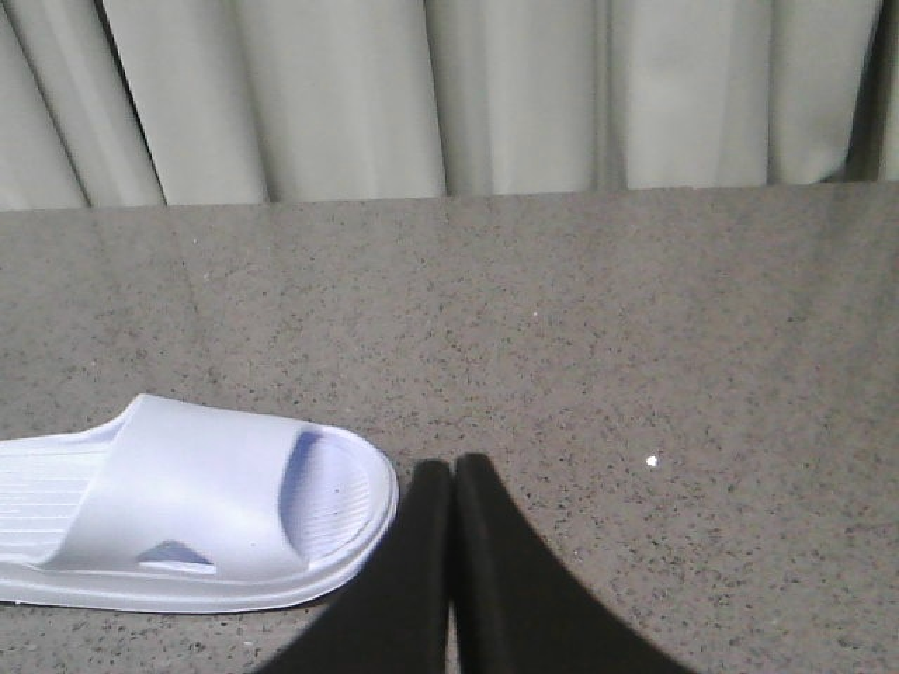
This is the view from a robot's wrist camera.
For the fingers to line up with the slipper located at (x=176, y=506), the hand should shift eleven centimetres to the left.
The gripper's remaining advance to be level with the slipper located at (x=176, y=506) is fourteen centimetres.
